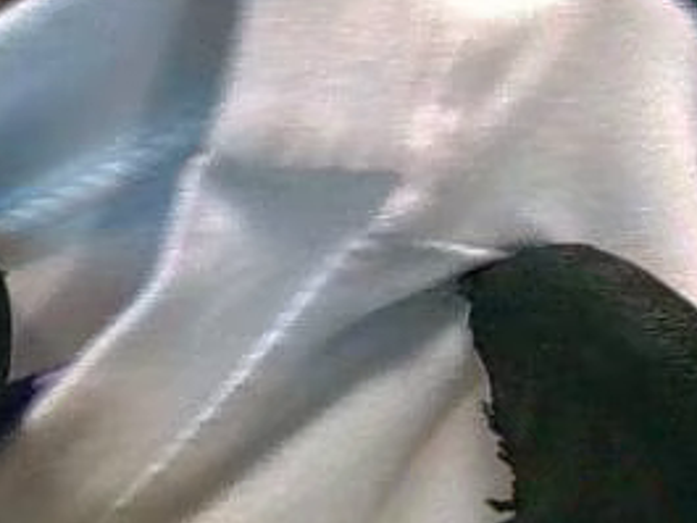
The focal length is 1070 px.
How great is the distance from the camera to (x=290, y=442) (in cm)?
10.9

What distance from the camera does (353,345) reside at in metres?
0.11

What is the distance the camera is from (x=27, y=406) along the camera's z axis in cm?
10.0

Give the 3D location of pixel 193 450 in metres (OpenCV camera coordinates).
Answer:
(-0.016, 0.019, 0.106)

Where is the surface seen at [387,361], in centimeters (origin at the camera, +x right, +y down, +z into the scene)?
(0.4, 1.0, 10.9)

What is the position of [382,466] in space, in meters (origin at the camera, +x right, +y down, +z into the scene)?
(0.003, 0.021, 0.111)

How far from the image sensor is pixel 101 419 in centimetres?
10.2

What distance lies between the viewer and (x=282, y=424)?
0.11 meters

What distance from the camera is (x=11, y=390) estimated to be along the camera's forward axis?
0.333 ft

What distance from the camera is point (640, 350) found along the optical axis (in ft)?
0.27

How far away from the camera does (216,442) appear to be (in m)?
0.11

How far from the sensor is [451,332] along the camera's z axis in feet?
0.36
